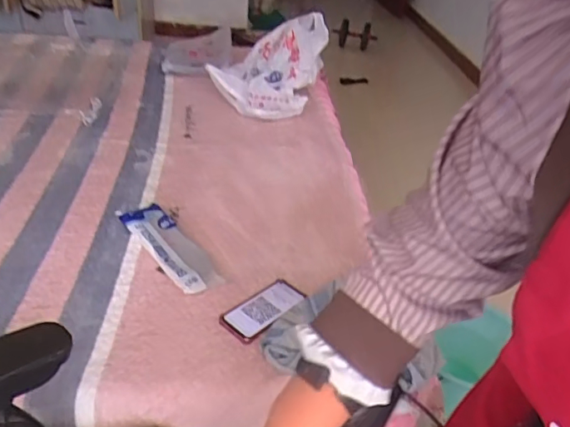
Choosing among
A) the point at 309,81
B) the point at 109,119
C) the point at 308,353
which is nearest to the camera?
the point at 308,353

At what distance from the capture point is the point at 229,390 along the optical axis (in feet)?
2.652

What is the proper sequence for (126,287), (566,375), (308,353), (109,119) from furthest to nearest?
(109,119) → (126,287) → (308,353) → (566,375)

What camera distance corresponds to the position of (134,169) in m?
1.376

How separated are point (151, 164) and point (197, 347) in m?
0.692

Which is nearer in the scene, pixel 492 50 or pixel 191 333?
pixel 492 50

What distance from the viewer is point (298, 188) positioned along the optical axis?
4.531 feet

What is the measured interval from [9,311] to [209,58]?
5.513 ft

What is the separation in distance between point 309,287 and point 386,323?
613 mm

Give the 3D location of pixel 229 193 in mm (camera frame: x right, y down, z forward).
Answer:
(-143, -49, 1311)

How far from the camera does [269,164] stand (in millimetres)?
1487

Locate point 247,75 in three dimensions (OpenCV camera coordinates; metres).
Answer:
(-0.135, -0.495, 1.868)

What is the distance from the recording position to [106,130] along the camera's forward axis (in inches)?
62.44

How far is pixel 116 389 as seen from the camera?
2.554 ft

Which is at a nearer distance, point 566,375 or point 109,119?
point 566,375

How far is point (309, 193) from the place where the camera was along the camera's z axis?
1.368m

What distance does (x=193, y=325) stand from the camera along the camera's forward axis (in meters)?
0.918

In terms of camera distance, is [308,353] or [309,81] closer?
[308,353]

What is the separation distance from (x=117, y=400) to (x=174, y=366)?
0.335ft

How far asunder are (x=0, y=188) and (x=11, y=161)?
0.141m

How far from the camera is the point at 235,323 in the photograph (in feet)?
3.010

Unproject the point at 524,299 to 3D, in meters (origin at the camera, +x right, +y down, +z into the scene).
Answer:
(0.126, 0.045, 0.268)

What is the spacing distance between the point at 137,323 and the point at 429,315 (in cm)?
64.1
